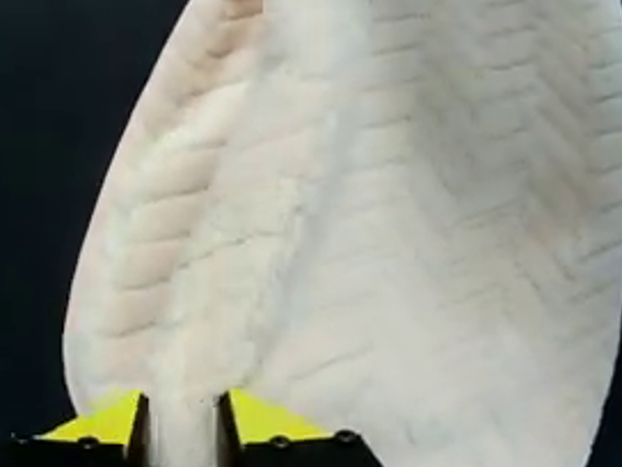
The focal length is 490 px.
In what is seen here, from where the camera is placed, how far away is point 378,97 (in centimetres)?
15.5

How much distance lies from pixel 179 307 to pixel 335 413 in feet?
0.171

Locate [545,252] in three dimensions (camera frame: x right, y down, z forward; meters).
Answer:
(0.086, 0.008, 0.162)

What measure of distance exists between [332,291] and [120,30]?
0.130 metres

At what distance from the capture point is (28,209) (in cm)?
15.3

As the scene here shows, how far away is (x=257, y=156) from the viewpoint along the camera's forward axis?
0.138 meters

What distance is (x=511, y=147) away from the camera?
0.165 meters

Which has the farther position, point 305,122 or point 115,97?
point 115,97

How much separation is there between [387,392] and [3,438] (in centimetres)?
13.4

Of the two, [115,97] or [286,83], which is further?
[115,97]

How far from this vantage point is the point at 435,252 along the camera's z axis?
151mm

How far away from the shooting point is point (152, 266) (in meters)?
0.131

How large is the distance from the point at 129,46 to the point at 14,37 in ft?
0.165

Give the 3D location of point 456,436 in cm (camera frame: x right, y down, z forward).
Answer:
(4.9, 6.2, 13.9)

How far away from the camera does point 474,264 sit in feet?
0.505

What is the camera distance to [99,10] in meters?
0.169

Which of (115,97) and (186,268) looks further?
(115,97)

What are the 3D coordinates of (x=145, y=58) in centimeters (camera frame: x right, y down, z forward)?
(-6.2, -6.8, 17.1)

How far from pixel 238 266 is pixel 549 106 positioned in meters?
0.136

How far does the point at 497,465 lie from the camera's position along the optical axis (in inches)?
5.41
